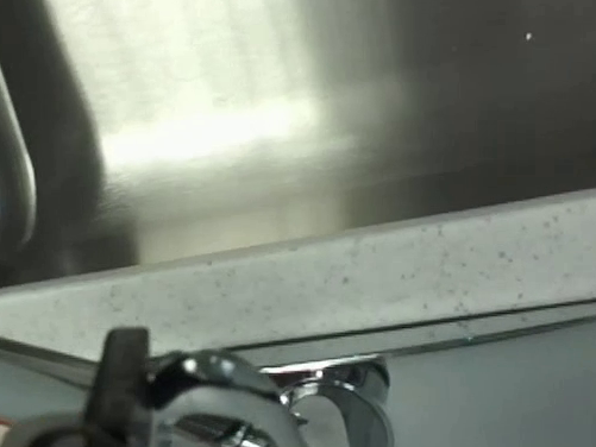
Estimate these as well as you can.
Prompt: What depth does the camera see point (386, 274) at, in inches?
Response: 11.8 inches or so.

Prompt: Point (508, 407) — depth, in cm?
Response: It's roughly 29.9 centimetres from the lens.

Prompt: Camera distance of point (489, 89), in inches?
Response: The depth is 16.5 inches.

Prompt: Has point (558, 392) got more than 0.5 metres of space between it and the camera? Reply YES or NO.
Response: NO.

